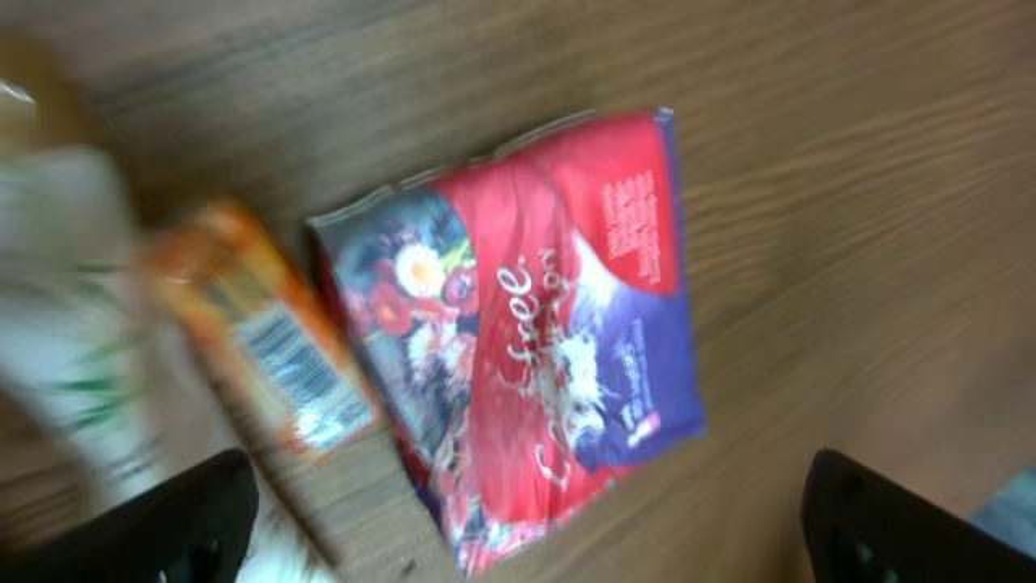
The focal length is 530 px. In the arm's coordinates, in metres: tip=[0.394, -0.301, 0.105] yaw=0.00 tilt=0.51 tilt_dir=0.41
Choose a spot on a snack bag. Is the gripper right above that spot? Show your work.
Snack bag: at (505, 269)
Spot straight below the gripper: (424, 369)
Error right in the image ≈ 0.025 m
Error up in the image ≈ 0.025 m
Image right, in the arm's axes = (cos(yaw), sin(yaw)) = (cos(0.00), sin(0.00)) = (1.000, 0.000)
Image up, in the arm's axes = (-sin(yaw), cos(yaw)) = (0.000, 1.000)
Move = error right × image right + error up × image up = 0.025 × (1.000, 0.000) + 0.025 × (0.000, 1.000) = (0.025, 0.025) m
Goal = tip + move = (0.394, -0.301) + (0.025, 0.025) = (0.419, -0.276) m
Length of the move = √(0.025² + 0.025²) = 0.035 m
Lined up (within 0.02 m)? 0.035 ≥ 0.02, so no
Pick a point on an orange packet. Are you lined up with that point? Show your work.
Orange packet: at (235, 292)
Spot straight below the gripper: (424, 369)
Error right in the image ≈ -0.043 m
Error up in the image ≈ 0.025 m
Image right, in the arm's axes = (cos(yaw), sin(yaw)) = (cos(0.00), sin(0.00)) = (1.000, 0.000)
Image up, in the arm's axes = (-sin(yaw), cos(yaw)) = (0.000, 1.000)
Move = error right × image right + error up × image up = -0.043 × (1.000, 0.000) + 0.025 × (0.000, 1.000) = (-0.043, 0.025) m
Goal = tip + move = (0.394, -0.301) + (-0.043, 0.025) = (0.351, -0.276) m
Length of the move = √((-0.043)² + 0.025²) = 0.050 m
Lined up (within 0.02 m)? 0.050 ≥ 0.02, so no
